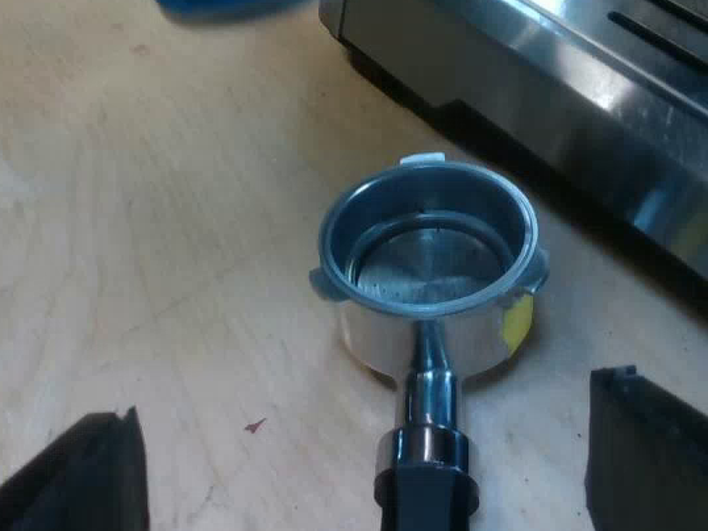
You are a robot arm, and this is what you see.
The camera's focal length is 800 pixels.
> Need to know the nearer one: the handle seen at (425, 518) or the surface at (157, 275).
handle seen at (425, 518)
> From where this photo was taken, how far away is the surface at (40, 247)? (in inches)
11.0
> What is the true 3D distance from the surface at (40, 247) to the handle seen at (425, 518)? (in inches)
6.6
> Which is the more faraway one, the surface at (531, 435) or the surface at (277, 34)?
surface at (277, 34)
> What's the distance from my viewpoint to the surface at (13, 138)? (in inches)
12.4
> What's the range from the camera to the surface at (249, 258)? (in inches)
10.6
